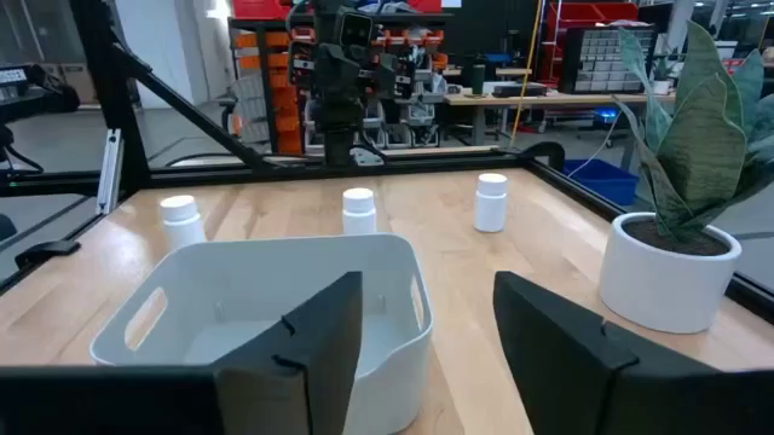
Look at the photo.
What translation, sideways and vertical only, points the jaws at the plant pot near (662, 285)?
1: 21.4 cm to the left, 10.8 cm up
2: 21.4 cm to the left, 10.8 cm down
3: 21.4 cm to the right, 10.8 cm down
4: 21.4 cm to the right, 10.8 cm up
3
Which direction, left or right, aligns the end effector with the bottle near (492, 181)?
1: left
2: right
2
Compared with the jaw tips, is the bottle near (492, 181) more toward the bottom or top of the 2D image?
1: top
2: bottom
1
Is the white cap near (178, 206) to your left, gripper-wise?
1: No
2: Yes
2
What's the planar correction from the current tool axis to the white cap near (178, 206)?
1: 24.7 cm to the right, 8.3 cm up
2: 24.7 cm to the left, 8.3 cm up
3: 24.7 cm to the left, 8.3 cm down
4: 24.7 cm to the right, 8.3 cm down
3
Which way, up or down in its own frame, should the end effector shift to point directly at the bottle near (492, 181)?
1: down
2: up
1
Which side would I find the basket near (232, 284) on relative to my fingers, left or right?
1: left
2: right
1
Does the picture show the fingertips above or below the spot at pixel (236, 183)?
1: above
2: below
2
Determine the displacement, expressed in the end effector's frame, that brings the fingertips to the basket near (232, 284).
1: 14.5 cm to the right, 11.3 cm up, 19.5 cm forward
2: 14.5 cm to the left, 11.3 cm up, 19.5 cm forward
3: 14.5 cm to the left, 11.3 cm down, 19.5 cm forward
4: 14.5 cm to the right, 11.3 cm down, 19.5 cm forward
3
